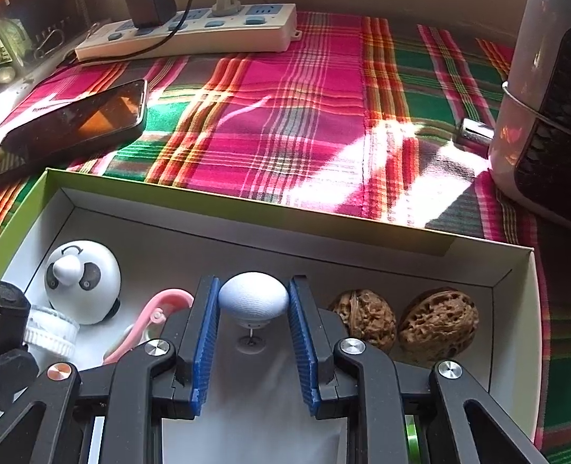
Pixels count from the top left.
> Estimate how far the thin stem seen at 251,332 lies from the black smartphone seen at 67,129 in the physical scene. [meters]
~0.211 meters
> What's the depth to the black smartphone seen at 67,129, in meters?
~0.204 meters
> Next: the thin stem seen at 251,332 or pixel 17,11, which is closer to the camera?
The thin stem seen at 251,332
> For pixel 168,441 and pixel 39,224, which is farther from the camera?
Pixel 39,224
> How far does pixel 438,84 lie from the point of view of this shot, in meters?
~0.229 meters
